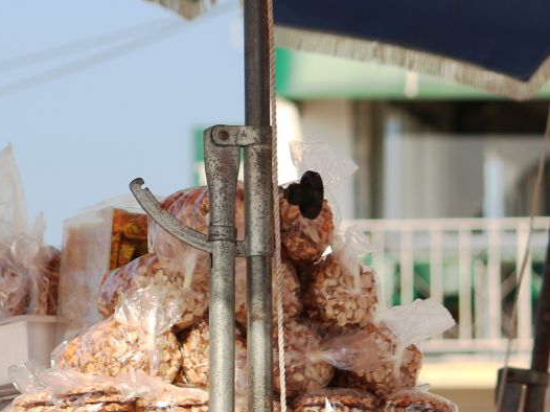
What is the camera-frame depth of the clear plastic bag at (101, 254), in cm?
467.7
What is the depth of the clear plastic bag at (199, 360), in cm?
439.0
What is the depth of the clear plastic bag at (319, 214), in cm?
441.5
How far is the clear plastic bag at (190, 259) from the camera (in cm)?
445.0
